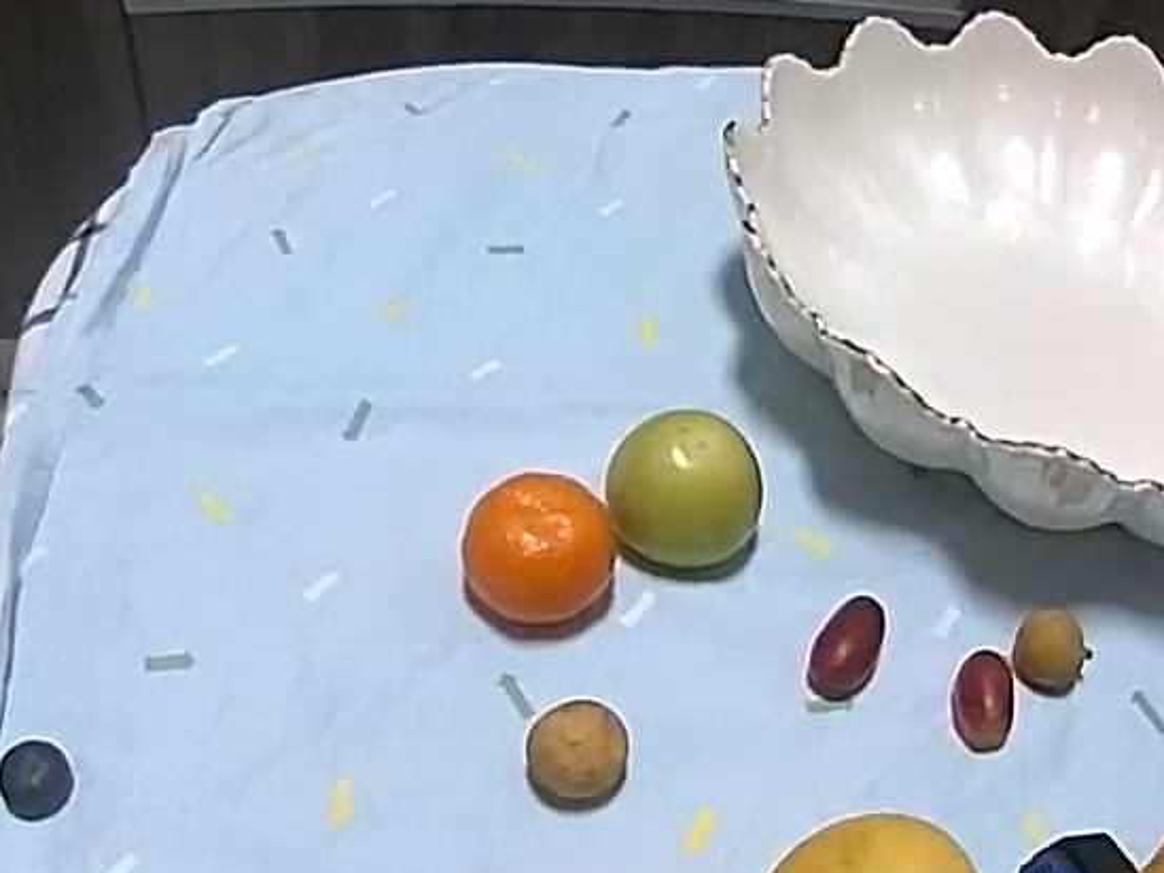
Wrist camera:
**From the green fruit near (683, 482), which vertical direction in the image leads to the white scalloped bowl near (1073, 282)? Say up or down.**
up

**Seen from the wrist camera, is moving the white scalloped bowl near (1073, 282) toward the green fruit near (683, 482) a move to the right or to the left?**
left

**Is the green fruit near (683, 482) less than 7.6 centimetres wide? Answer yes or no.**
Yes.

